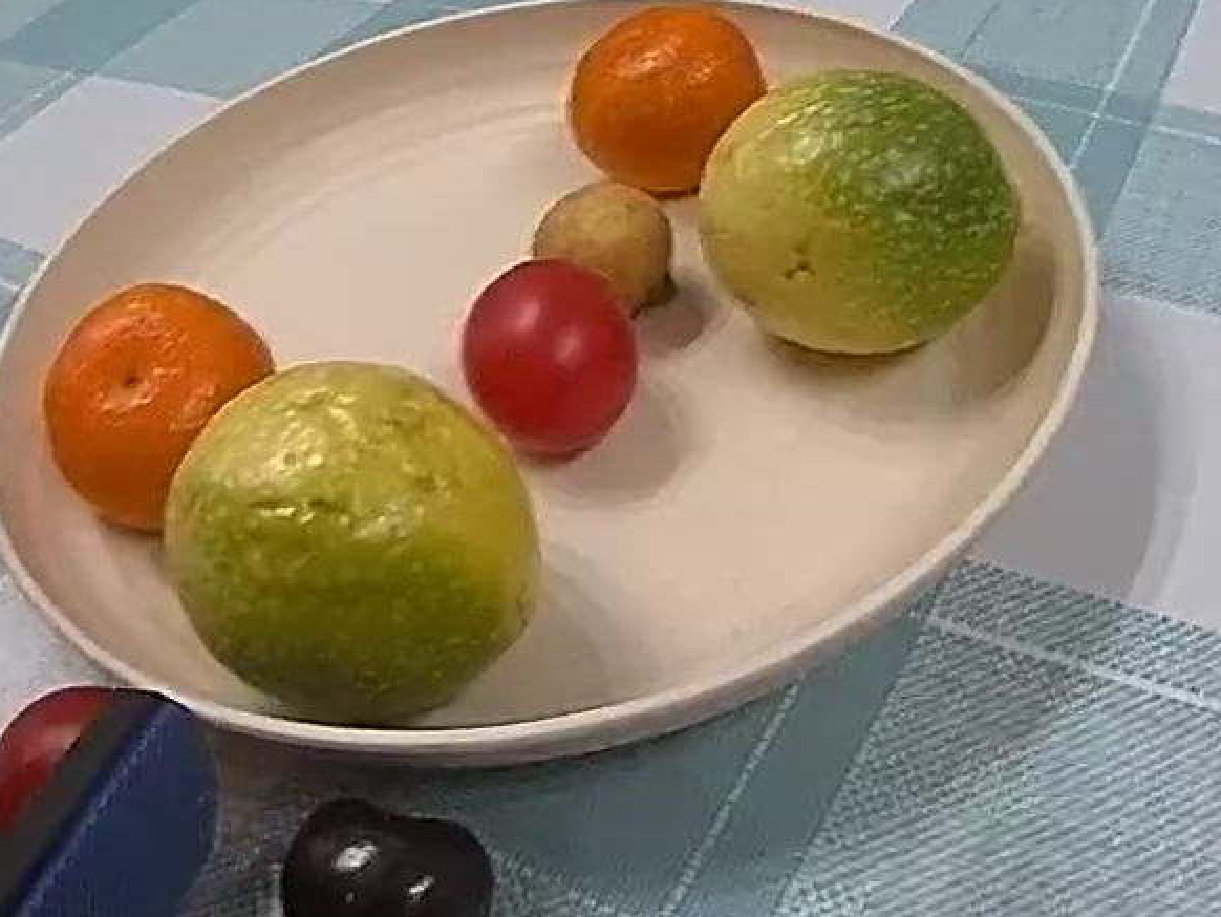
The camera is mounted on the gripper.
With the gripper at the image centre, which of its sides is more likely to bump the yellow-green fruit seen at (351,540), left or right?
Left

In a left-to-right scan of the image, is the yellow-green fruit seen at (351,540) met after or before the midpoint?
Before

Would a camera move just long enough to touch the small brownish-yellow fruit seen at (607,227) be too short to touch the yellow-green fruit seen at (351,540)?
No

